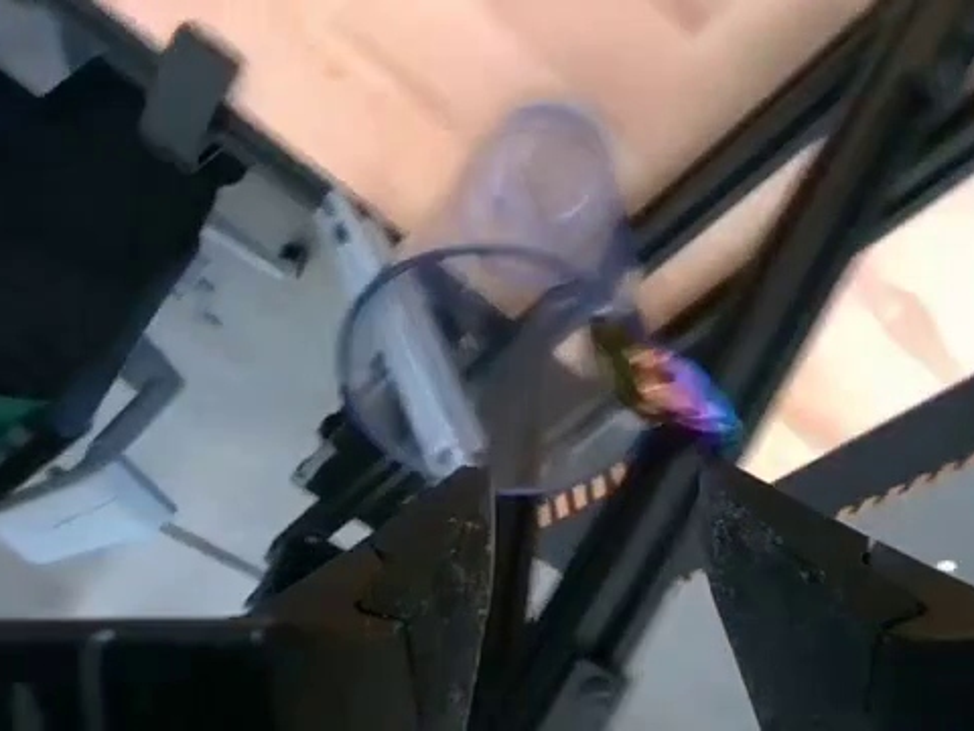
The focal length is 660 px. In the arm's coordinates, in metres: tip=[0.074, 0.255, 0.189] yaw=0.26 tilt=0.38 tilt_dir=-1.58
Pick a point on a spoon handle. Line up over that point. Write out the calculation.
Spoon handle: pixel (680, 396)
Where the gripper would land: (624, 79)
Gap right in the picture ~ 0.017 m
Gap up in the picture ~ -0.021 m
Picture right, in the arm's axes = (cos(yaw), sin(yaw)) = (cos(0.26), sin(0.26)) = (0.966, 0.257)
Picture up, in the arm's axes = (-sin(yaw), cos(yaw)) = (-0.257, 0.966)
Move = gap right * picture right + gap up * picture up = 0.017 * (0.966, 0.257) + (-0.021) * (-0.257, 0.966) = (0.022, -0.016) m
Target = tip + move = (0.074, 0.255) + (0.022, -0.016) = (0.096, 0.239) m
Length of the move = sqrt(0.022**2 + (-0.016)**2) = 0.027 m
Lined up to begin with (within 0.02 m)? 0.027 >= 0.02, so no
